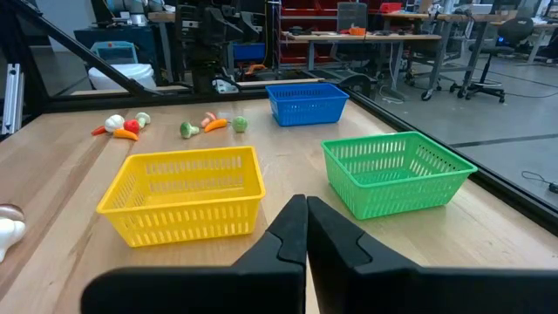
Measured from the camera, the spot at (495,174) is 0.38 m away.
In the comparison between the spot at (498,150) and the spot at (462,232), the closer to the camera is the spot at (462,232).
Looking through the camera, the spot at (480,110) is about 3.10 m away.
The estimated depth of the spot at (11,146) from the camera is 0.48 m.
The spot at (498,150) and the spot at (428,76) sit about 2.15 m from each other.
